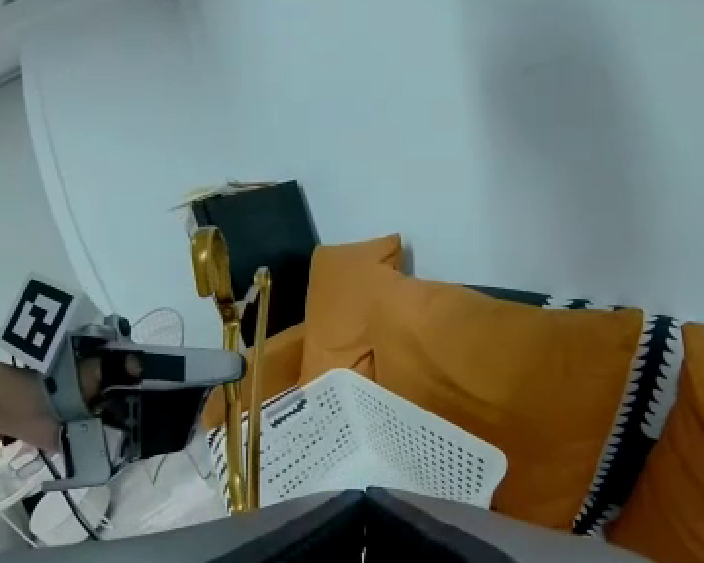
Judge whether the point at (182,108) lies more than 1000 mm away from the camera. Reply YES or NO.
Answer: YES.
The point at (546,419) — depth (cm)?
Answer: Estimated at 28.6 cm.
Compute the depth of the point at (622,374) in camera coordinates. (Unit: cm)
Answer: About 24.7 cm.
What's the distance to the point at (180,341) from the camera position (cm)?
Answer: Depth: 157.0 cm.
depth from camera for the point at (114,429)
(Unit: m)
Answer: It's 0.166 m away.
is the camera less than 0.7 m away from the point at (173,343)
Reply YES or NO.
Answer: NO.
